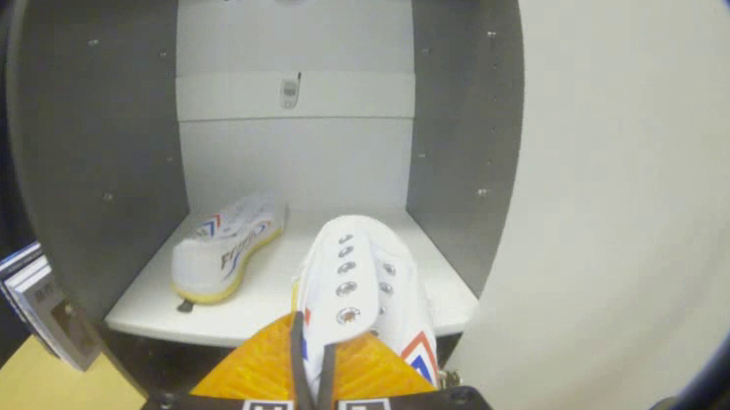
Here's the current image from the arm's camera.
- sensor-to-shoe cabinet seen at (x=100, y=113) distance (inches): 8
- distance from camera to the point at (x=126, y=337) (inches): 9
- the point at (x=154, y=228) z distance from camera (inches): 13
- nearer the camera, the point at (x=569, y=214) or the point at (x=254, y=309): point at (x=569, y=214)
